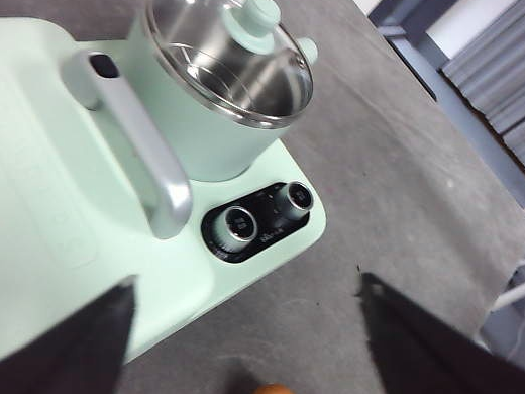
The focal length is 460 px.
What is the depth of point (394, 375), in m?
0.10
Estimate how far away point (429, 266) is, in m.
0.61
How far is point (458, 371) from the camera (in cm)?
7.6
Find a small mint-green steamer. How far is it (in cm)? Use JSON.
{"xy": [224, 112], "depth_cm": 33.1}
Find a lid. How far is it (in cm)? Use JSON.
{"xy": [219, 37], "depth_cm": 35.8}
